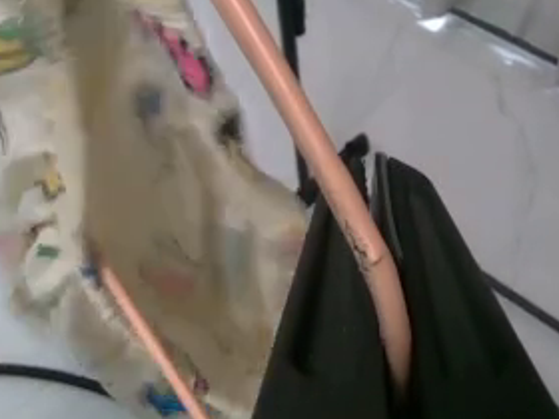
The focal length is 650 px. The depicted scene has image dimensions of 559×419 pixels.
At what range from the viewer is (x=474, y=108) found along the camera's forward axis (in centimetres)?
150.4

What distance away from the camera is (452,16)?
1.666m

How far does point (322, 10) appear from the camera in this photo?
175.1 cm

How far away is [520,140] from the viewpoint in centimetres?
143.7

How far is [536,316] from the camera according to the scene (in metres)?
1.197

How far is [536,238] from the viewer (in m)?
1.295

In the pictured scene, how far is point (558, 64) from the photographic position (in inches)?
58.23

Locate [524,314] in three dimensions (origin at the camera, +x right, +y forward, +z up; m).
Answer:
(0.465, 1.202, -0.200)

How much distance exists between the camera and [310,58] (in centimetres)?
164.6

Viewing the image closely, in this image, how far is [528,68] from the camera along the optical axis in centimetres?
155.9
